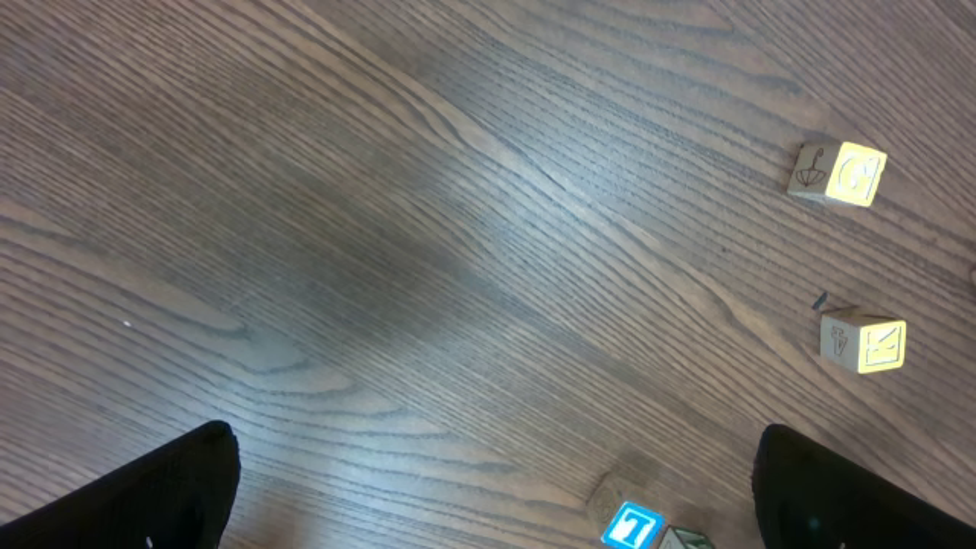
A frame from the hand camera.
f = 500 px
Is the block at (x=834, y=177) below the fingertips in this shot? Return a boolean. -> False
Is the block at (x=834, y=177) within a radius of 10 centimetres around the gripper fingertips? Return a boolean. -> False
